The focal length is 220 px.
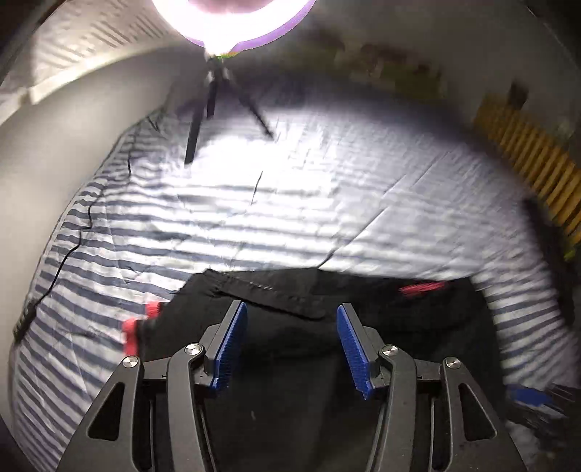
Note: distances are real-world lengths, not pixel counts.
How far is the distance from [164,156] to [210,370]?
32.5 cm

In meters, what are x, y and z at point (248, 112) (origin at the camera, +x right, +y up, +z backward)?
(-0.098, 0.287, -0.407)

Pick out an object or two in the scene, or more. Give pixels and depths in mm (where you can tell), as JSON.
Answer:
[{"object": "black pants", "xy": [290, 363]}, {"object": "striped bed cover", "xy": [254, 203], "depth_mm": 224}]

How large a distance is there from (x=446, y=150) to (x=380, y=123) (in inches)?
6.94

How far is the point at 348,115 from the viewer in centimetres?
44.5

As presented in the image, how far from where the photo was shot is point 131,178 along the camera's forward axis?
240 millimetres

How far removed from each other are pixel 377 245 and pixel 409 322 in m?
0.080

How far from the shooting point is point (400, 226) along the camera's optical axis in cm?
22.2

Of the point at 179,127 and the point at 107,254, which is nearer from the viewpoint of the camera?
the point at 107,254

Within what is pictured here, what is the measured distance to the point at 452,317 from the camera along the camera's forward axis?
15.6 cm

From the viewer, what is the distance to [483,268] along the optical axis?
0.193 metres

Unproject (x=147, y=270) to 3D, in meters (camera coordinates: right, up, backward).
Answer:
(-0.129, -0.022, -0.164)

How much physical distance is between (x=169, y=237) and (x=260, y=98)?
0.483 meters

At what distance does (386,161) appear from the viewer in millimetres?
312

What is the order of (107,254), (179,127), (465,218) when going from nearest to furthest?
1. (107,254)
2. (465,218)
3. (179,127)

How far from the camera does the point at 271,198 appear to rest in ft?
0.758

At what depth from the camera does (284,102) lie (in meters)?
0.470

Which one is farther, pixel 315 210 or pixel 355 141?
pixel 355 141
